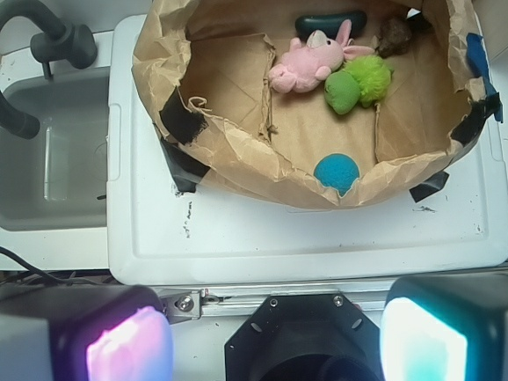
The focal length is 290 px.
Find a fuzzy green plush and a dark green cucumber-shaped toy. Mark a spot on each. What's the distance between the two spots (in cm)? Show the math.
Fuzzy green plush: pixel (362, 82), depth ~ 26.1 cm
Dark green cucumber-shaped toy: pixel (308, 23), depth ~ 28.4 cm
Offset in the image plane ~ 8.4 cm
Depth offset = 28.4 - 26.1 = 2.3 cm
Total distance = sqrt(offset in the image plane**2 + depth offset**2) = sqrt(8.4**2 + 2.3**2) = 8.7 cm
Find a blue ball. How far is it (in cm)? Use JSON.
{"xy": [337, 171], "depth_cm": 25.0}
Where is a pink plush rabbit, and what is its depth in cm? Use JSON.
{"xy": [305, 65], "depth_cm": 26.5}
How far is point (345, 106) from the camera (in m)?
0.27
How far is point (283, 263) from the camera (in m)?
0.28
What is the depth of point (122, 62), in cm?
31.2
